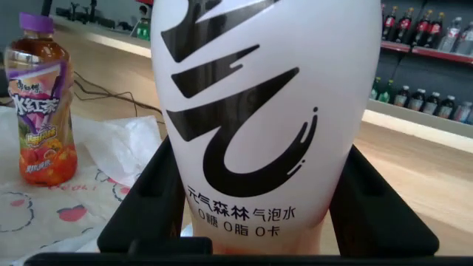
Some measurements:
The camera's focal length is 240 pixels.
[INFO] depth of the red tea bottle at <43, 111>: 29.4 centimeters
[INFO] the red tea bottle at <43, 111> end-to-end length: 21.6 centimeters
